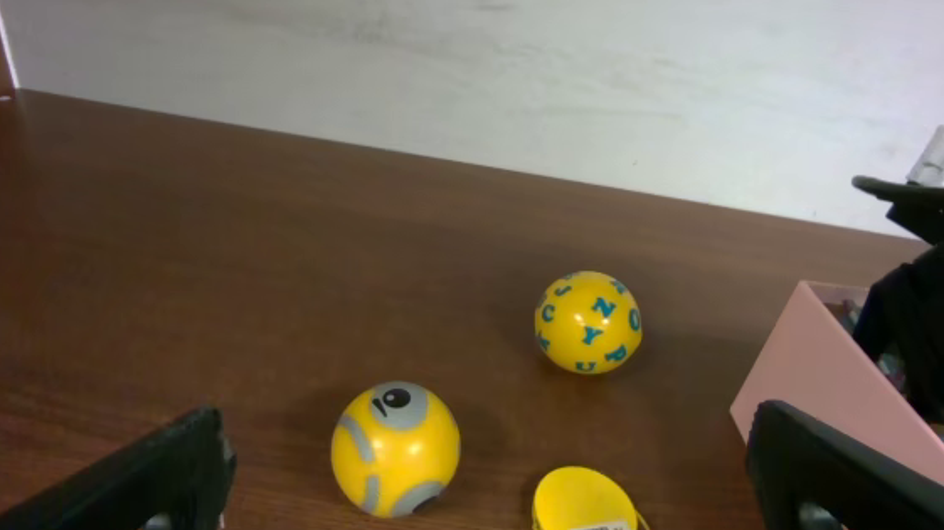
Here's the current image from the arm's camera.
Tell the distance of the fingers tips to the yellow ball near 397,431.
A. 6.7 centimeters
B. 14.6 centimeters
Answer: B.
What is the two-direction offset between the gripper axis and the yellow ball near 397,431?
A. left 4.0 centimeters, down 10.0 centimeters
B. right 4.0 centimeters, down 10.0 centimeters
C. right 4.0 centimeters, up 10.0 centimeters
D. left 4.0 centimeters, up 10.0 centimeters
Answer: A.
